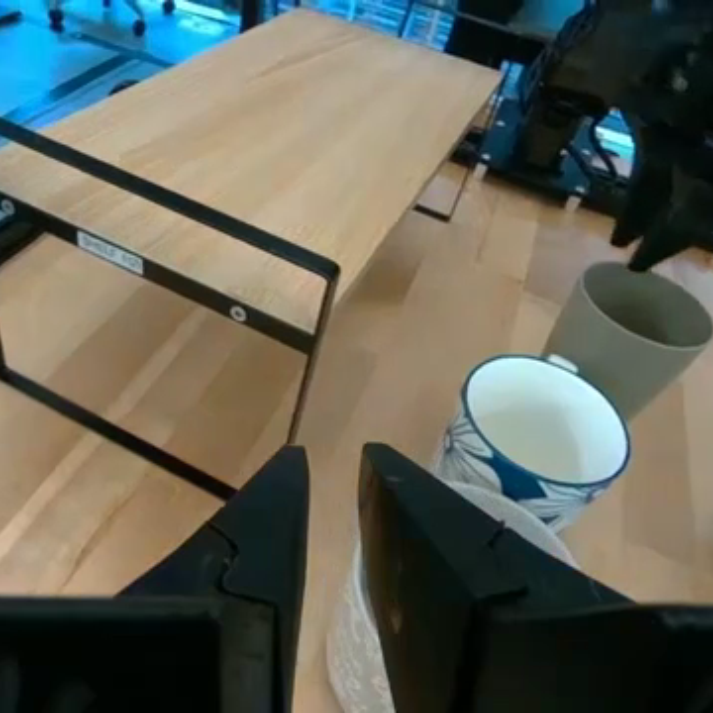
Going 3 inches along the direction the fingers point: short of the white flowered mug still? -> Yes
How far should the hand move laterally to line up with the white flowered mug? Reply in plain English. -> Maybe 4.5 inches right.
